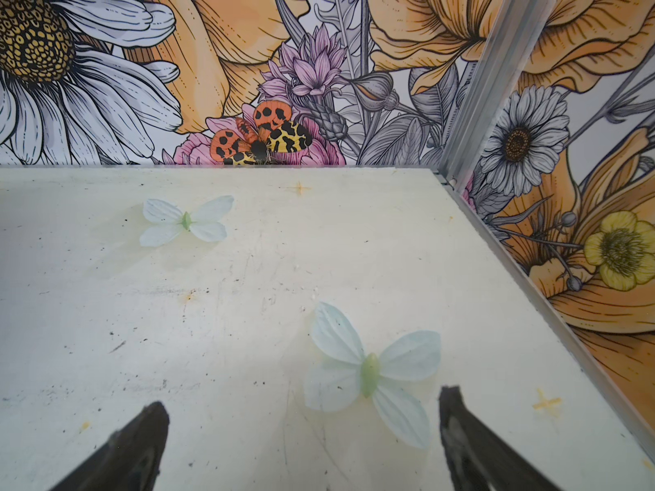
1. Check: the point at (617, 51) nearer than 0.1 meters to camera?
No
2. Report the point-to-point distance between the point at (173, 338) and the tabletop at (216, 340).
0.032 meters
3. What's nearer the camera in this picture, the point at (337, 52) or the tabletop at (216, 340)?
The tabletop at (216, 340)
4. Distance from camera: which is greater, the point at (605, 32) or the point at (282, 41)?
The point at (282, 41)
5. Estimate the distance between the camera and the point at (132, 183).
0.332 meters
6. How far from the camera would you say the point at (173, 338) is?
0.199 meters
7. Estimate the camera's range to the point at (265, 226).
0.300 meters
